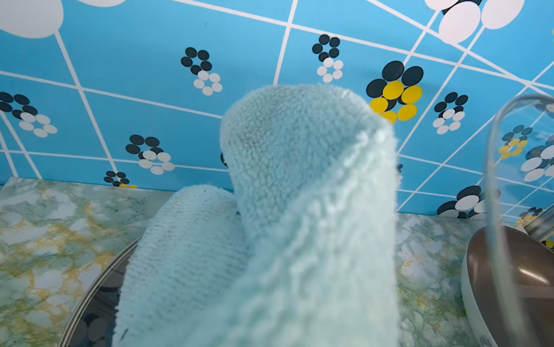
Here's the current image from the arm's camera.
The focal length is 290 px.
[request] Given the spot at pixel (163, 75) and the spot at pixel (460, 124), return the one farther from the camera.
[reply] The spot at pixel (460, 124)
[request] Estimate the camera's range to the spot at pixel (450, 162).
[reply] 54.4 centimeters
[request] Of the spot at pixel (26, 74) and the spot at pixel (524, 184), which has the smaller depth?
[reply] The spot at pixel (26, 74)
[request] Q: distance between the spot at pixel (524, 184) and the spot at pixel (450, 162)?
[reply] 23.0 centimeters
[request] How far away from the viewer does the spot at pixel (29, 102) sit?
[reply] 39.8 centimeters
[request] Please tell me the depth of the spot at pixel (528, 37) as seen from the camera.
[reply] 35.4 centimeters
